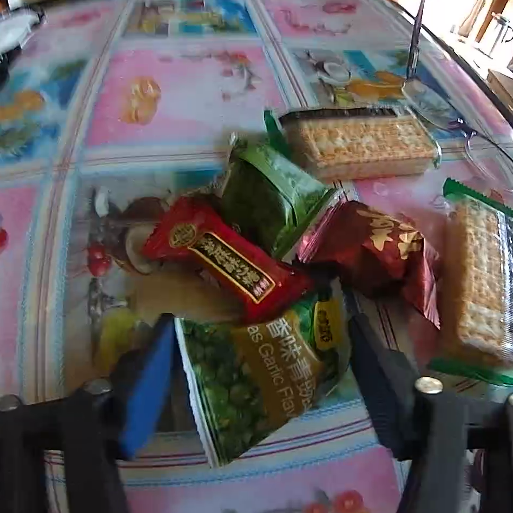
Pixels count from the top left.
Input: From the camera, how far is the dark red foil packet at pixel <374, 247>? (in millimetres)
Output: Its depth is about 123mm.
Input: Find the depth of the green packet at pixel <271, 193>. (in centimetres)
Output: About 13.2cm from the camera.
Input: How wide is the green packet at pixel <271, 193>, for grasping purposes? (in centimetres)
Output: Roughly 4.2cm.
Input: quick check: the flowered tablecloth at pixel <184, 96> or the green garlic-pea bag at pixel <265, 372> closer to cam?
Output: That's the green garlic-pea bag.
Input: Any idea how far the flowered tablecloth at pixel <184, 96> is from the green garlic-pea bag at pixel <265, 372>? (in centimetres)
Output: It comes to 17.8cm.
